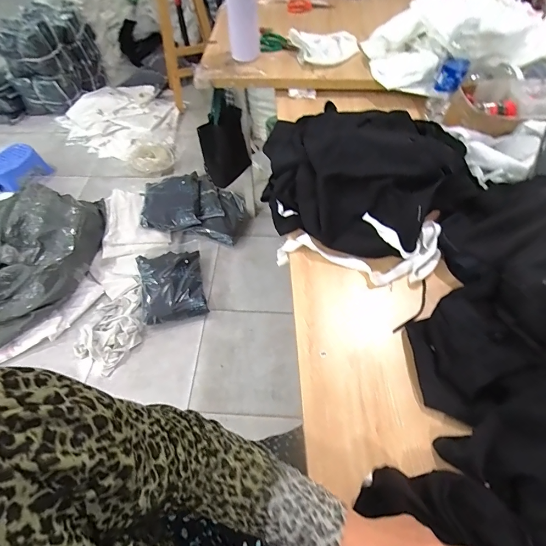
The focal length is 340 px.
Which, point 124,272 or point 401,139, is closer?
point 401,139

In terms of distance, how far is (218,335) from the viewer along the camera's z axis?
1323 millimetres

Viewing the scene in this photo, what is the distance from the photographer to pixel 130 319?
1.329 m

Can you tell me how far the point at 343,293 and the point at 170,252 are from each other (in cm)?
105.9

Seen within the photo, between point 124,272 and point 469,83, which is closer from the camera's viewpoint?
point 469,83

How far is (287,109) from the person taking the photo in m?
0.941

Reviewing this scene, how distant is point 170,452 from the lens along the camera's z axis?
0.941 ft

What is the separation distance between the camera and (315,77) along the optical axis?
90.1cm

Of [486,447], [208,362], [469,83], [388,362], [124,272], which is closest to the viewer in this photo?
[486,447]

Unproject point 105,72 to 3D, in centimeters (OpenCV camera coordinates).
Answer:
(-115.1, -137.7, 234.2)

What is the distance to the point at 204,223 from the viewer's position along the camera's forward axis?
5.054ft

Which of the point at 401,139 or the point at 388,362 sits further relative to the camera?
the point at 401,139

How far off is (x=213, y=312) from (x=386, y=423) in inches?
38.50

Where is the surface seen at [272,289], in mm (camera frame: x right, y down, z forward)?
(-3, 68, 1432)

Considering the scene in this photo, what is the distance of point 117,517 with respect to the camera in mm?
207

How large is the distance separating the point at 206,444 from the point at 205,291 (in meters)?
1.076

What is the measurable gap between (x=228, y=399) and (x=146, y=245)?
736 mm

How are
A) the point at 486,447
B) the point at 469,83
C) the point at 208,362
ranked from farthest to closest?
the point at 208,362 → the point at 469,83 → the point at 486,447

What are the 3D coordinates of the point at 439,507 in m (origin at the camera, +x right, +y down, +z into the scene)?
(0.188, 0.264, 0.385)

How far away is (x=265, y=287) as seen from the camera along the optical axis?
143.5 centimetres

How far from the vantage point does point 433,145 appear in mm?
634

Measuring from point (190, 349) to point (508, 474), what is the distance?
1.100 meters

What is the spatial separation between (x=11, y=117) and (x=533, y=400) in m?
2.691
